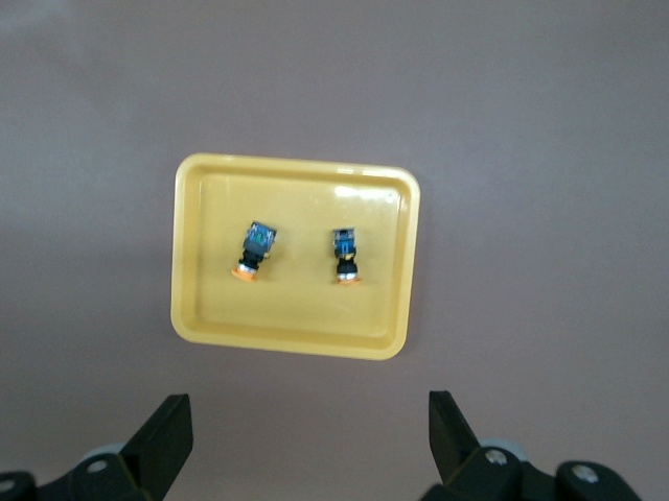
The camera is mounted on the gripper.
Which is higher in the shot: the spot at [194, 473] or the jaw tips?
the jaw tips
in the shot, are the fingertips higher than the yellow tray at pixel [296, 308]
no
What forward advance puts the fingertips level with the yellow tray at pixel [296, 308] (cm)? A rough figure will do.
approximately 42 cm
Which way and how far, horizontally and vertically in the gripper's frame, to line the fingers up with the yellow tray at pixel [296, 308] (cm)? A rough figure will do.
left by 4 cm; down by 7 cm
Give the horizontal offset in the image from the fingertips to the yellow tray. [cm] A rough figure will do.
left by 4 cm
